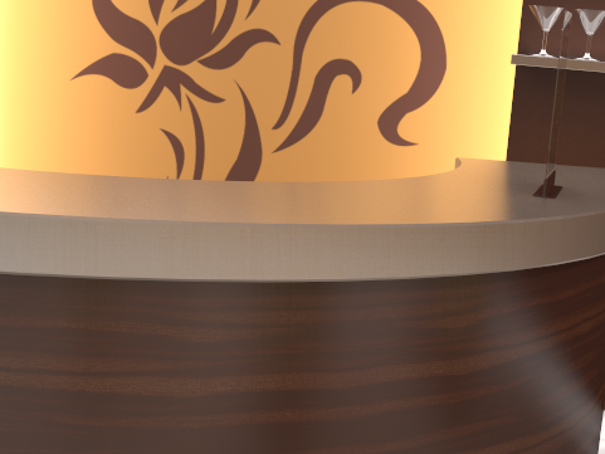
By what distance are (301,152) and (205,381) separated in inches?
124

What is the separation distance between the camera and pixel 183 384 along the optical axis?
6.30 ft

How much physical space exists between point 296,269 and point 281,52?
126 inches

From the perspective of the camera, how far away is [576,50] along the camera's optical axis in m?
4.04

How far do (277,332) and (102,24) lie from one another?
338 cm

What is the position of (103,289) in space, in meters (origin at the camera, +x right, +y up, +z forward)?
(-0.33, -0.10, 1.87)

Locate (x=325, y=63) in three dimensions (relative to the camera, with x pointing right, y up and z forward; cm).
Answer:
(10, 72, 495)

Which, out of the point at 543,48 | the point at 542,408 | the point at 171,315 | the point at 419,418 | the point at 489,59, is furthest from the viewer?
the point at 489,59

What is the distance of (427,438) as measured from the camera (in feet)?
7.02

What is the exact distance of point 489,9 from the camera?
15.8 feet

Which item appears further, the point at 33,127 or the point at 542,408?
the point at 33,127

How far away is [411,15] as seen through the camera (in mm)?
4871

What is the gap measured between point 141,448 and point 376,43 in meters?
3.26

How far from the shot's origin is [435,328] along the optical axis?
210 cm

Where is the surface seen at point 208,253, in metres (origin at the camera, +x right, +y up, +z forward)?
(-0.15, -0.04, 1.84)

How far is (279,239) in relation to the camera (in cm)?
187

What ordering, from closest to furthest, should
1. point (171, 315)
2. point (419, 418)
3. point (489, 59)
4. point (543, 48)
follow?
point (171, 315) < point (419, 418) < point (543, 48) < point (489, 59)

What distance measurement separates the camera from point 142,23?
5024 mm

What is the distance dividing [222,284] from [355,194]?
1.60 feet

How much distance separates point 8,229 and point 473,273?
0.83m

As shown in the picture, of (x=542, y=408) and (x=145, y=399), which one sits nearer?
(x=145, y=399)

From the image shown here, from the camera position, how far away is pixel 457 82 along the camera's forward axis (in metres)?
4.89

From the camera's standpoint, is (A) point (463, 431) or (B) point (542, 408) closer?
(A) point (463, 431)
